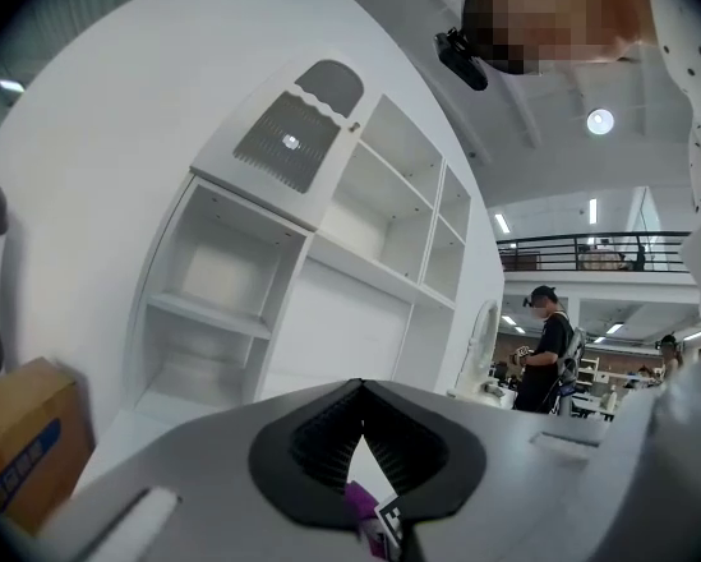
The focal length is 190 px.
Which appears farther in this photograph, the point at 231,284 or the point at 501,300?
the point at 501,300

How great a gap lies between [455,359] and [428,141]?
143.6 centimetres

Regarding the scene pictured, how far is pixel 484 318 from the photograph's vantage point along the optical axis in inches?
59.23

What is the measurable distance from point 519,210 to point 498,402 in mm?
5085

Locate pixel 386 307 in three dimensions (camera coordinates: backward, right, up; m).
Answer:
(-0.894, 0.169, -0.124)

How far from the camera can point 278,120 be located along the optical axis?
1.191 feet

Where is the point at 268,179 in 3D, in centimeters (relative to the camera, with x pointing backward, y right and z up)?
(-36.1, -17.0, 21.0)

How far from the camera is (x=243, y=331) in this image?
35.6 cm

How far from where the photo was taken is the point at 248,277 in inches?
22.29

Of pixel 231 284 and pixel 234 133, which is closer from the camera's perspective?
pixel 234 133

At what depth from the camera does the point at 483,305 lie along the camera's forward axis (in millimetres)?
1570

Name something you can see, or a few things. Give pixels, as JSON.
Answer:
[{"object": "purple cloth", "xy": [361, 502]}]

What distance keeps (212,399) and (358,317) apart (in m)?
0.590

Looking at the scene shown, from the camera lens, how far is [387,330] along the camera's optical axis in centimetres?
89.6

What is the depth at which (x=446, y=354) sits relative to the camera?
0.752m

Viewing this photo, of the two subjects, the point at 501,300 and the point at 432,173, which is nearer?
the point at 432,173

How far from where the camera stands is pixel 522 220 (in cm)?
397.5

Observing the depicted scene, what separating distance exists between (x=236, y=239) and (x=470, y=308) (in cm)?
162.0
